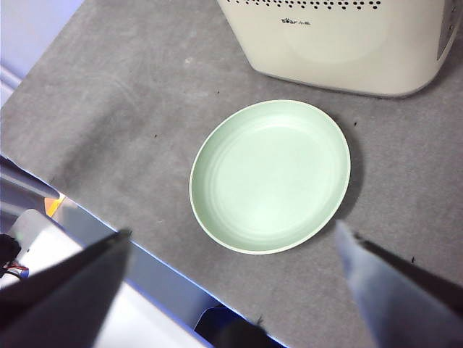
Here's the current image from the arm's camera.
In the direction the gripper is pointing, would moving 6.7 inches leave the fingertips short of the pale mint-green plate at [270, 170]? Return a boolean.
True

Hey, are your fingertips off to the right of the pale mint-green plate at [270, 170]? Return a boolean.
False

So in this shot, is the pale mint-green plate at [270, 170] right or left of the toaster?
Left

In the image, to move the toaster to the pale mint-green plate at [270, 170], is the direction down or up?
Down

